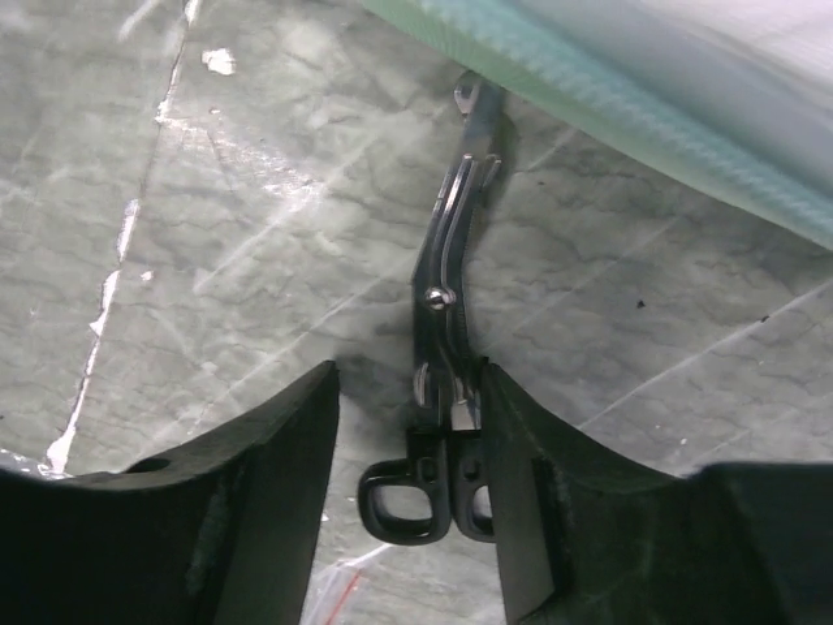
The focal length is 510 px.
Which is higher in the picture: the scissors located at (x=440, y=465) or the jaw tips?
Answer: the jaw tips
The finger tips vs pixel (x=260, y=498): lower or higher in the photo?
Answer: higher
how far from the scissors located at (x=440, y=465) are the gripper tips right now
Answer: around 33 millimetres
